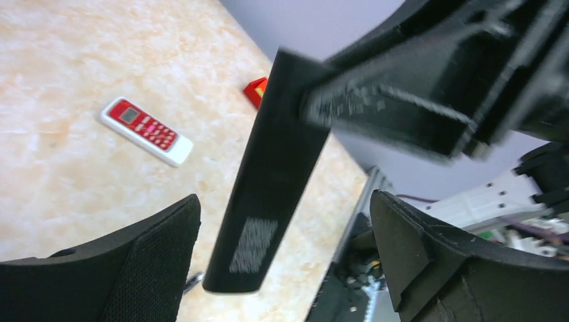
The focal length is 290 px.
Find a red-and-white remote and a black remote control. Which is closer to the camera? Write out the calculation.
Red-and-white remote: at (146, 131), depth ≈ 44.0 cm
Black remote control: at (269, 187), depth ≈ 15.2 cm
Depths: 15.2 < 44.0
Answer: black remote control
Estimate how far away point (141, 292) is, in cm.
9.0
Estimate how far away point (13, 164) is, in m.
0.332
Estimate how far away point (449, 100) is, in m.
0.140
